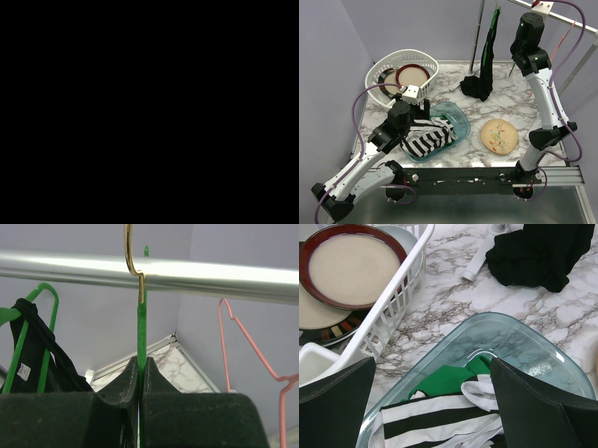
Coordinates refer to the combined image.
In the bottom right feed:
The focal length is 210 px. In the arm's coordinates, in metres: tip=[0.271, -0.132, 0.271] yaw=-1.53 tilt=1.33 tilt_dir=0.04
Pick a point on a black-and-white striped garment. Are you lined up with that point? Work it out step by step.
Black-and-white striped garment: pixel (429, 418)
Where the gripper would land if lowered vertically: (434, 399)
Offset right in the image ≈ -0.007 m
Offset up in the image ≈ -0.025 m
Image right, in the arm's axes = (cos(yaw), sin(yaw)) = (cos(-1.53), sin(-1.53)) = (0.041, -0.999)
Image up, in the arm's axes = (-sin(yaw), cos(yaw)) = (0.999, 0.041)
Move = offset right × image right + offset up × image up = -0.007 × (0.041, -0.999) + (-0.025) × (0.999, 0.041) = (-0.025, 0.006) m
Goal = tip + move = (0.271, -0.132) + (-0.025, 0.006) = (0.246, -0.126) m
Distance to move = √((-0.025)² + 0.006²) = 0.026 m
Lined up (within 0.02 m)? 0.026 ≥ 0.02, so no
